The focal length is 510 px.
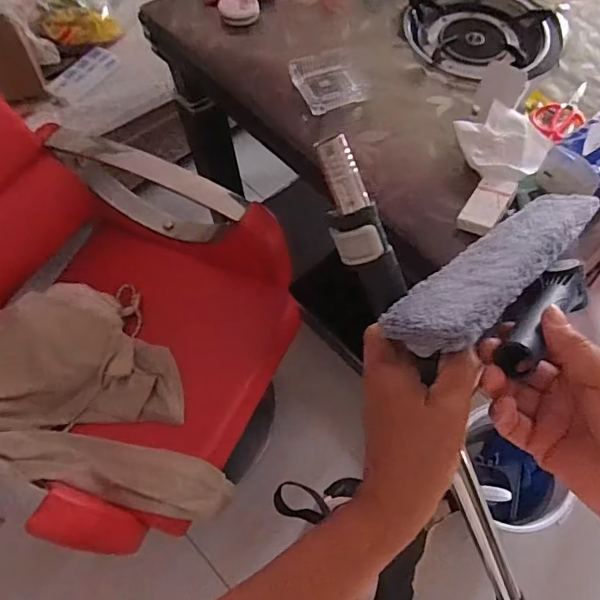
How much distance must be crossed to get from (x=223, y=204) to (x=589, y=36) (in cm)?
77.2

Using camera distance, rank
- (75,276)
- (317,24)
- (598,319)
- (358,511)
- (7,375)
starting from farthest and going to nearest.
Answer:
1. (598,319)
2. (75,276)
3. (317,24)
4. (7,375)
5. (358,511)

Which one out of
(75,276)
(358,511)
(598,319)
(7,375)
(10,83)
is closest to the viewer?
(358,511)

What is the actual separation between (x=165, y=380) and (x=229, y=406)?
0.407 feet

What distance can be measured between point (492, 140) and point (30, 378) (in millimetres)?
849

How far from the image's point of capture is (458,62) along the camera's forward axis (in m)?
0.953

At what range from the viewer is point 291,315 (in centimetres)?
103.4

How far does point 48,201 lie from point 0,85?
1.282 feet

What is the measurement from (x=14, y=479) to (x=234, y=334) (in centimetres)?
42.2

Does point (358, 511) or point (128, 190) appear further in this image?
point (128, 190)

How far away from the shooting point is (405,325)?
0.271 metres

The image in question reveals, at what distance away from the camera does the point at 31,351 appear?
924 millimetres

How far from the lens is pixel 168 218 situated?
1.121 metres

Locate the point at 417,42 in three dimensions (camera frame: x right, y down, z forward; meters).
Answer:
(0.227, -0.484, 0.993)

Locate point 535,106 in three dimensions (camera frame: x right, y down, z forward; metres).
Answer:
(0.405, -0.328, 0.862)

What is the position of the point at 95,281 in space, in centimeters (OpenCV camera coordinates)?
(-42.5, -3.3, 114.5)

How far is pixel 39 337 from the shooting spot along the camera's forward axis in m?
0.933

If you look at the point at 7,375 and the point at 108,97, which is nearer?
the point at 7,375

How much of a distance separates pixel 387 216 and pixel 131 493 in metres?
0.606

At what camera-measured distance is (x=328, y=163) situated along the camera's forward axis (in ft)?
0.913

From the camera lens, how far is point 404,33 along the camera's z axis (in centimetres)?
98.4

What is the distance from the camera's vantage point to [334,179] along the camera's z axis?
28.1 centimetres

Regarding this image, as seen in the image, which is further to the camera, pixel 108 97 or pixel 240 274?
pixel 108 97
